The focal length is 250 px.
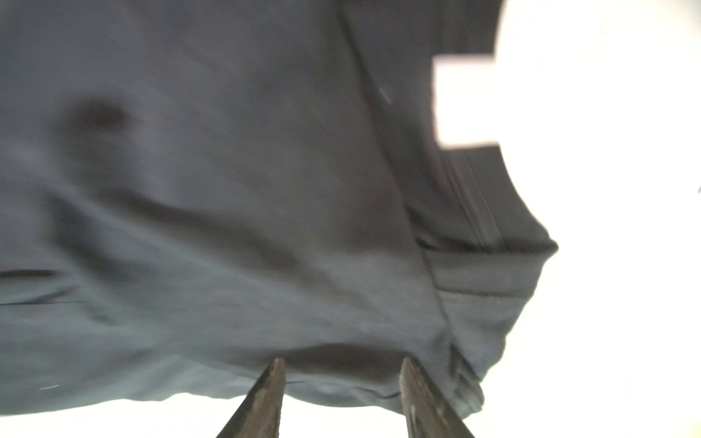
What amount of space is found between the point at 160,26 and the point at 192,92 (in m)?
0.025

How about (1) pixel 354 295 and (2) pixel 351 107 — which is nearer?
(2) pixel 351 107

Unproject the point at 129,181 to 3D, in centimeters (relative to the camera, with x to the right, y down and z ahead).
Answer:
(-10.3, -2.3, 11.8)

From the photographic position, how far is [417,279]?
0.129 m

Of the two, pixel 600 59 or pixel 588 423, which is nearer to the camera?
pixel 600 59

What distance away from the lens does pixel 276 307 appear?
5.65 inches

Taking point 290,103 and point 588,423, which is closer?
point 290,103

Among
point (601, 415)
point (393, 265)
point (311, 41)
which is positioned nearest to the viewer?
point (311, 41)

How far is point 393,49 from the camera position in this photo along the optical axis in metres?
0.101

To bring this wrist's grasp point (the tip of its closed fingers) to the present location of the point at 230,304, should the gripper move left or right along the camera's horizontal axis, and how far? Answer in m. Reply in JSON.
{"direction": "left", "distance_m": 0.066}

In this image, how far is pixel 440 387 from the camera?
15.4 cm

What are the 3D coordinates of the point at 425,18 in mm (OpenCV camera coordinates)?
(33, -81, 100)

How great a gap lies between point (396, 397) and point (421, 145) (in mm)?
143

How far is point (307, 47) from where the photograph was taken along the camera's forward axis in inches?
3.93

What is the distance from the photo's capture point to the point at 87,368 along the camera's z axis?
16.2cm

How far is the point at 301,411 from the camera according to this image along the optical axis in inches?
7.01

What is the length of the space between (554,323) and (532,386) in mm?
45

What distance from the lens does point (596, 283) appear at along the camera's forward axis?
0.132 metres

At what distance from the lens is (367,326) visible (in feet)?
0.479

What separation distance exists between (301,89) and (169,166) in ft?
0.230

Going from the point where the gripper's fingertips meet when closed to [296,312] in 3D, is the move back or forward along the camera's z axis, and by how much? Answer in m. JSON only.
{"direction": "forward", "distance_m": 0.050}

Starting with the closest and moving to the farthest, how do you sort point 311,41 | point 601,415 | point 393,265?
1. point 311,41
2. point 393,265
3. point 601,415

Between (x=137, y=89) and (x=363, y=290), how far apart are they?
0.450 feet

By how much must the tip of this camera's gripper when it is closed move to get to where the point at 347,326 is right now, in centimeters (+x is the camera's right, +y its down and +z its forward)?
(0.3, 0.3, 5.3)

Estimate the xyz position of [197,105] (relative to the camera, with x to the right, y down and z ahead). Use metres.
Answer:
(-0.064, -0.051, 0.107)

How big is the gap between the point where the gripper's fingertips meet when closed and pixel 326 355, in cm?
6.5

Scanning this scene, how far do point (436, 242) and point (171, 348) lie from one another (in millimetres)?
172
